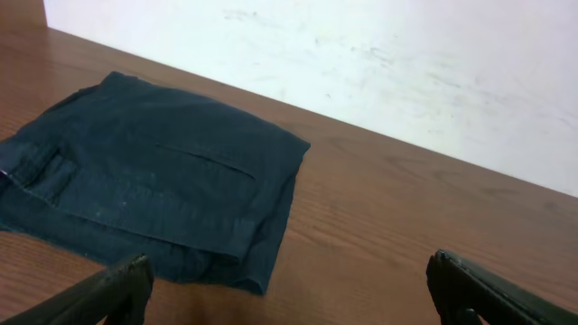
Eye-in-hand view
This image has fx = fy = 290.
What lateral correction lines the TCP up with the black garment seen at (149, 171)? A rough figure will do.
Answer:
Left: 5 inches.
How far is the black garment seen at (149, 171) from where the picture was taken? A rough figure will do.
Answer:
~11 inches.
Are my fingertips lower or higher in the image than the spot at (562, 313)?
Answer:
Higher.
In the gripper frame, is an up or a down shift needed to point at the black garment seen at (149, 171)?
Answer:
Down.
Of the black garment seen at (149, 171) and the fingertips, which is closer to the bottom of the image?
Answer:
The fingertips.
